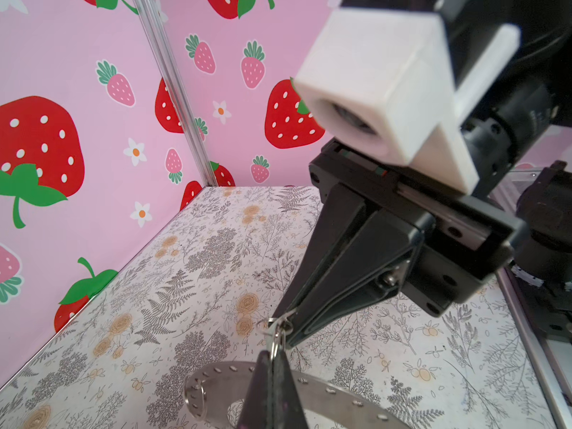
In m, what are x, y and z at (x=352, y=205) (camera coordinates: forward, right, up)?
(0.123, 0.033, 0.004)

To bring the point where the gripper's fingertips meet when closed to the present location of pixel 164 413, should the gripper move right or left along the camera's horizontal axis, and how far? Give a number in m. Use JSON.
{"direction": "left", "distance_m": 0.152}

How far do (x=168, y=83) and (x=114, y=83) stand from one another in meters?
0.161

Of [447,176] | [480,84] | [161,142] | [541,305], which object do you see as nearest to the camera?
[480,84]

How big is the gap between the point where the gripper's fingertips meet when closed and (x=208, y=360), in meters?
0.308

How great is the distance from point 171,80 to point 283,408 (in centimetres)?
80.4

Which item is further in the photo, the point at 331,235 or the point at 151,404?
the point at 151,404

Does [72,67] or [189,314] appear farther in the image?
[72,67]

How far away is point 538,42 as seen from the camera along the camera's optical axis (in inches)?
4.57

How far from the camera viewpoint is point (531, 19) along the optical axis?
110mm

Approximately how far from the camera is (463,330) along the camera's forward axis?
12.63 inches

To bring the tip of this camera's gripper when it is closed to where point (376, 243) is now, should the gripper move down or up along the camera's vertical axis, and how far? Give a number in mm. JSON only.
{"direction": "up", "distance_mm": 42}

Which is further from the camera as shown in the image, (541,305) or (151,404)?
(541,305)

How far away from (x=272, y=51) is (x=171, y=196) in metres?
0.457

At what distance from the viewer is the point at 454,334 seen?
1.046ft

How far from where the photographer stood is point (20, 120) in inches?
15.72

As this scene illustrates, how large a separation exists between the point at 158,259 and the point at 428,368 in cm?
53.9

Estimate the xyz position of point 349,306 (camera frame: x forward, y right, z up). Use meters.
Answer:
(0.137, 0.036, -0.050)

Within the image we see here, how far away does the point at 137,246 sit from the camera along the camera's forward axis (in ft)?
1.978

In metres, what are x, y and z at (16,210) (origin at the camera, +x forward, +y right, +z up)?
(0.393, -0.472, 0.008)

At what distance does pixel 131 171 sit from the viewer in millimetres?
591

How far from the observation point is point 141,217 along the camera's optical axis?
617 mm

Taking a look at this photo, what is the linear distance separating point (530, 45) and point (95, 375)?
1.816 ft

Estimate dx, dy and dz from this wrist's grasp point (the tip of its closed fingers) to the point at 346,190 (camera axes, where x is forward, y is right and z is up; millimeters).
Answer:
(36, 37, 66)

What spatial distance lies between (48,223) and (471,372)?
705 mm

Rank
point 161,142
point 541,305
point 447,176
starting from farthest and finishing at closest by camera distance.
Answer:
point 161,142, point 541,305, point 447,176

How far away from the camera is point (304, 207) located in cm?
60.2
